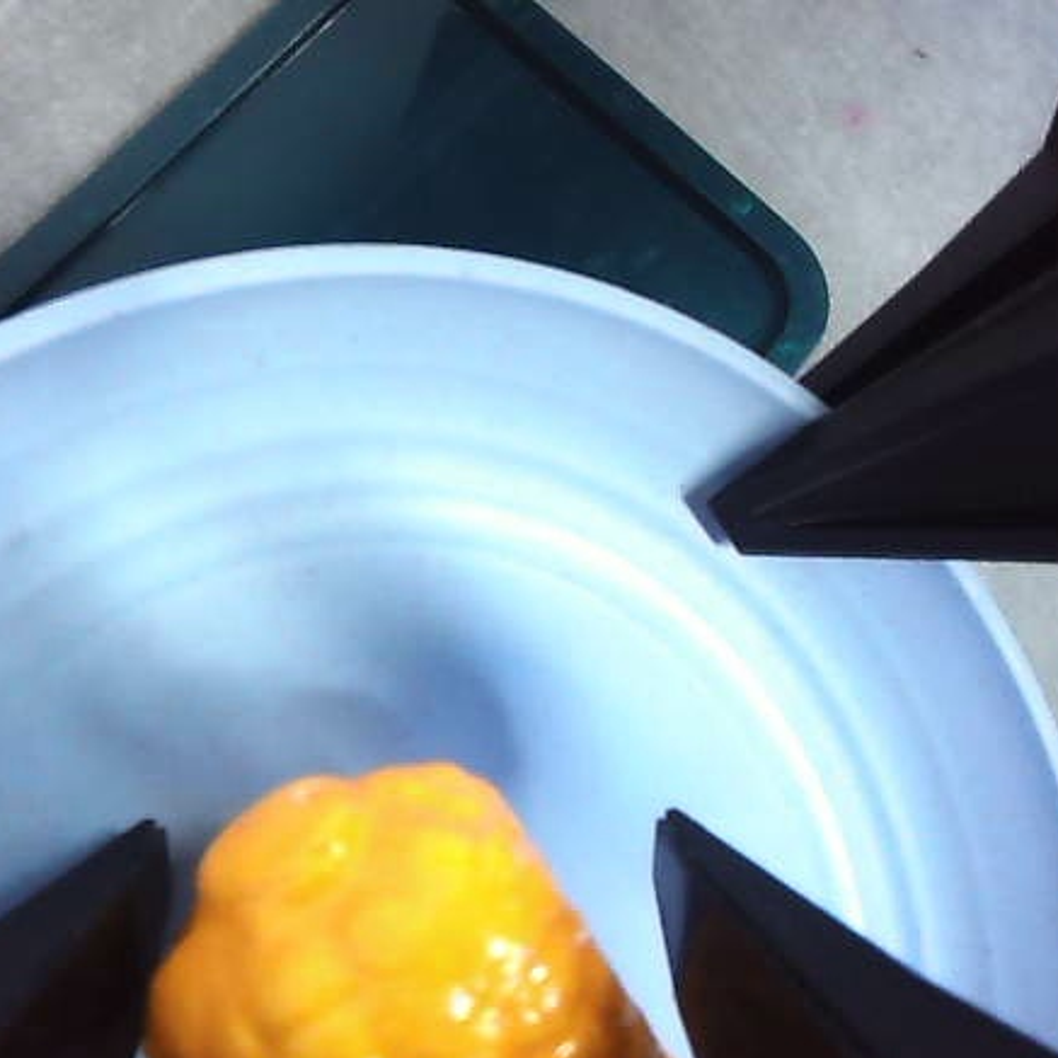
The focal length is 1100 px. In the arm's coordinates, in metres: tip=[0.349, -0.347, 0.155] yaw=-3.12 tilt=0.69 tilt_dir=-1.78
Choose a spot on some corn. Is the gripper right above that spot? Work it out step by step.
Corn: at (398, 972)
Spot straight below the gripper: (424, 846)
Error right in the image: about -0.007 m
Error up in the image: about -0.013 m
Image right, in the arm's axes = (cos(yaw), sin(yaw)) = (cos(-3.12), sin(-3.12)) = (-1.000, -0.022)
Image up, in the arm's axes = (-sin(yaw), cos(yaw)) = (0.022, -1.000)
Move = error right * image right + error up * image up = -0.007 * (-1.000, -0.022) + (-0.013) * (0.022, -1.000) = (0.007, 0.013) m
Target = tip + move = (0.349, -0.347) + (0.007, 0.013) = (0.356, -0.334) m
Distance to move = sqrt(0.007^2 + 0.013^2) = 0.015 m
Lined up (within 0.02 m)? 0.015 < 0.02, so yes
